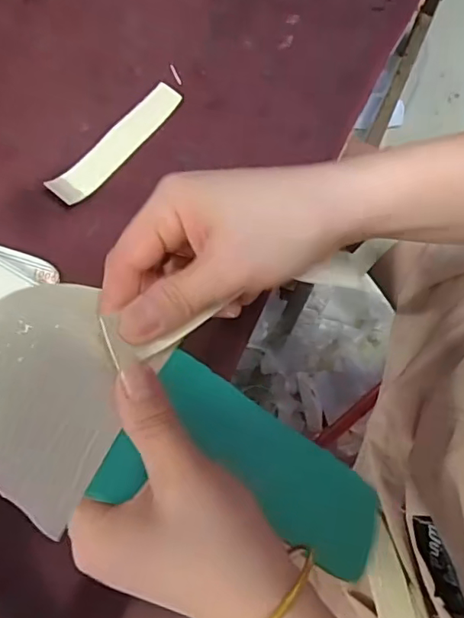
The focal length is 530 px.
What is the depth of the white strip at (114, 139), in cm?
39.8
